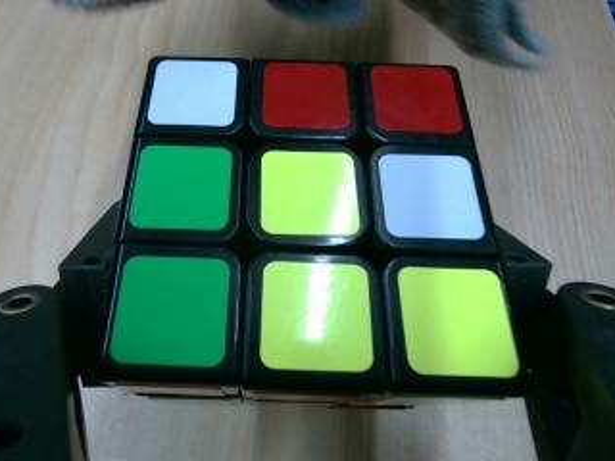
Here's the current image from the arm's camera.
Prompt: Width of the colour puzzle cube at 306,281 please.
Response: It measures about 6.8 cm.

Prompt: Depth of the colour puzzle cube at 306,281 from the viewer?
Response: About 7.1 cm.

